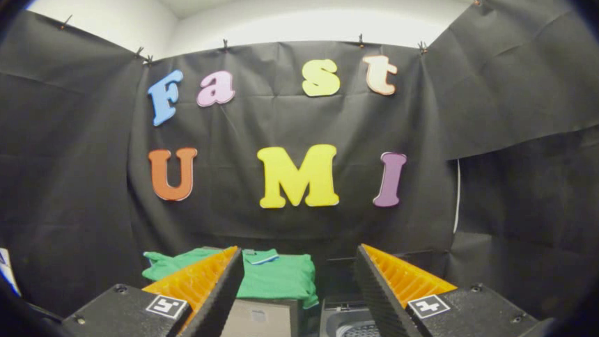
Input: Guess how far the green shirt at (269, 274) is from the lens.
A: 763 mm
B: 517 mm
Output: B
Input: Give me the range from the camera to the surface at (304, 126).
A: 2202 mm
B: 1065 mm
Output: B
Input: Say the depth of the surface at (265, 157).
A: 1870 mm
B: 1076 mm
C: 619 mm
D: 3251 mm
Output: B
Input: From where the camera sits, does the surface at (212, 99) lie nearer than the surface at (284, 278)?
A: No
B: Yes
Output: A
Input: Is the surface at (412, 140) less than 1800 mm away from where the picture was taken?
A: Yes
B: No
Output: A
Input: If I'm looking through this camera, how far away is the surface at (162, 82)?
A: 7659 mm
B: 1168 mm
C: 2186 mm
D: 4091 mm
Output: B
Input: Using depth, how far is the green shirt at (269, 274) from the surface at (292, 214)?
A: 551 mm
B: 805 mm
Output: A
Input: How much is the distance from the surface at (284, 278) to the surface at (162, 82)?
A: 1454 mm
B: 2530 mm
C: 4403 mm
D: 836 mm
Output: A
